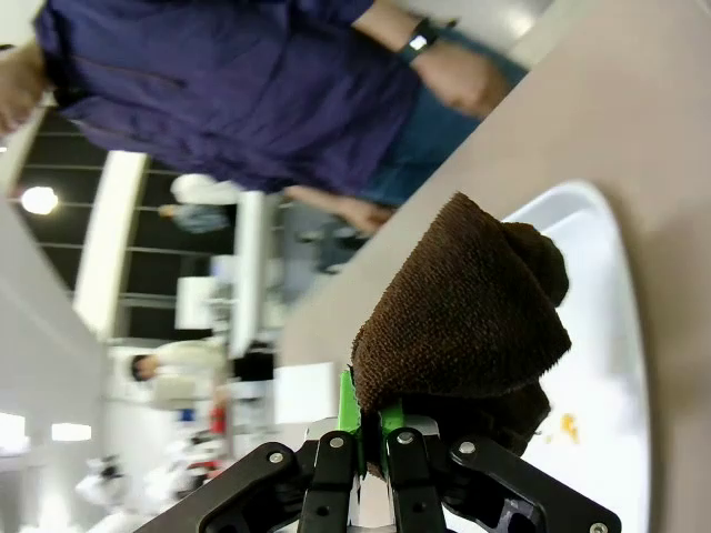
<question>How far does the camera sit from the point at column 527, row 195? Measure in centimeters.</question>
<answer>I'd estimate 33.1 centimeters.</answer>
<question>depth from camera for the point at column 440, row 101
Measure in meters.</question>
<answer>Somewhere near 0.571 meters.</answer>
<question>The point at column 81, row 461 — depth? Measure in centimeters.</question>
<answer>It's 361.2 centimeters away.</answer>
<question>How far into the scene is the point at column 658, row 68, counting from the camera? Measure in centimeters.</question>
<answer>Roughly 19.6 centimeters from the viewpoint.</answer>
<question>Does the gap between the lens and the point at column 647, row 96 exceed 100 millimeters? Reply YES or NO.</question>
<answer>YES</answer>
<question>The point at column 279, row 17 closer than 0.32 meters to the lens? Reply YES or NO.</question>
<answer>NO</answer>
